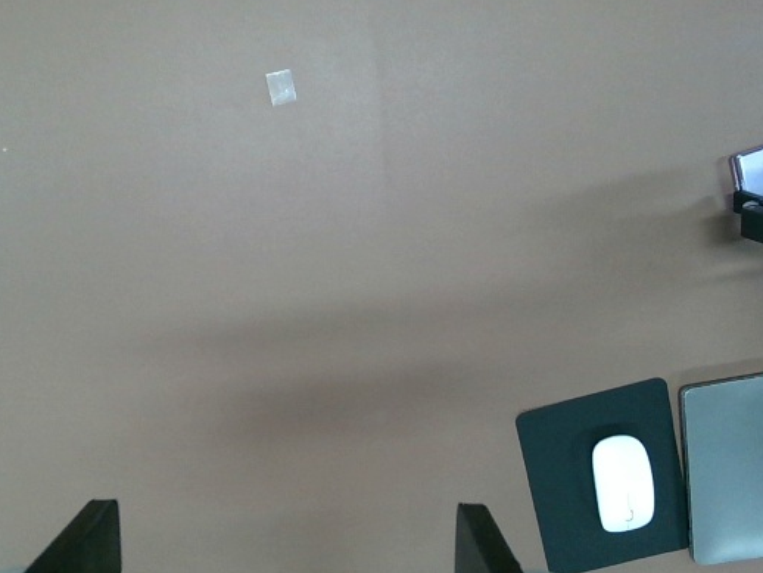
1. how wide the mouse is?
6.0 centimeters
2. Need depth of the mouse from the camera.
60.3 centimeters
